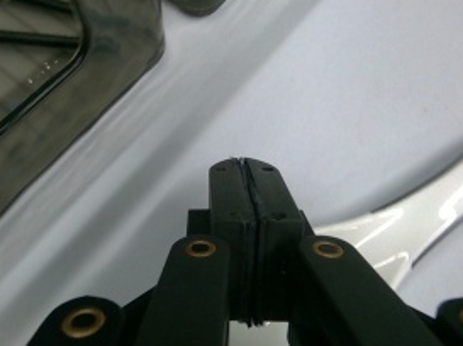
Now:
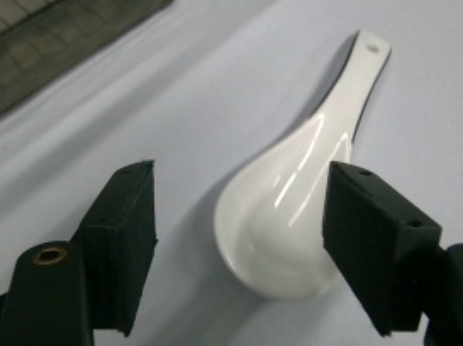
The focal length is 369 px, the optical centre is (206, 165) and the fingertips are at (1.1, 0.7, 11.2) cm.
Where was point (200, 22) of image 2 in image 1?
[196, 79]
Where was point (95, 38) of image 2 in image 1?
[75, 122]
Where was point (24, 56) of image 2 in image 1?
out of view
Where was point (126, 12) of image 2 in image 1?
[108, 83]
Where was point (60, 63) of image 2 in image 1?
[36, 163]
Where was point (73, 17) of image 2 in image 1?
[49, 103]
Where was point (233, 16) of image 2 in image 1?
[234, 65]
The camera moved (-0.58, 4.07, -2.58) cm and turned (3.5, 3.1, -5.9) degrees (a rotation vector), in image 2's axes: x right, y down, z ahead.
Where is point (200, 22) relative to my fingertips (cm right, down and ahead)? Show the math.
Same point in image 1: (196, 79)
Lens distortion: small
Without the rotation = (196, 79) rotated by (-3.5, -3.1, 5.9) degrees = (184, 101)
Disparity in y = 101 - 22 = 79 px
Pixels from centre = 101 - 165 = -64 px
Depth = (focal length × move down - pixels from centre × move ahead) / disparity = (369 × 4.07 - (-64) × (-2.58)) / 79 = (1501.83 - 165.12) / 79 = 1336.71 / 79 = 16.9 cm
Right of the camera = (x - centre x) × depth / focal length = (200 - 206) × 16.9 / 369 = -0.3 cm
Down from the camera = (y - centre y) × depth / focal length = (22 - 165) × 16.9 / 369 = -6.5 cm
Offset = (right, down, depth) - fingertips = (-0.3, -6.5, 16.9) - (1.1, 0.7, 11.2) = (-1.4, -7.2, 5.7) cm
Between the fingers? no
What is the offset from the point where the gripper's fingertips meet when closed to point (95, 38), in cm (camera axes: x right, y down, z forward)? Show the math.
Same point in image 1: (75, 122)
Lens distortion: small
Without the rotation = (75, 122) rotated by (-3.5, -3.1, 5.9) degrees = (57, 130)
Disparity in y = 130 - 38 = 92 px
Pixels from centre = 130 - 165 = -35 px
Depth = (focal length × move down - pixels from centre × move ahead) / disparity = (369 × 4.07 - (-35) × (-2.58)) / 92 = (1501.83 - 90.3) / 92 = 1411.53 / 92 = 15.3 cm
Right of the camera = (x - centre x) × depth / focal length = (95 - 206) × 15.3 / 369 = -4.6 cm
Down from the camera = (y - centre y) × depth / focal length = (38 - 165) × 15.3 / 369 = -5.3 cm
Offset = (right, down, depth) - fingertips = (-4.6, -5.3, 15.3) - (1.1, 0.7, 11.2) = (-5.7, -6.0, 4.1) cm
Between the fingers? no
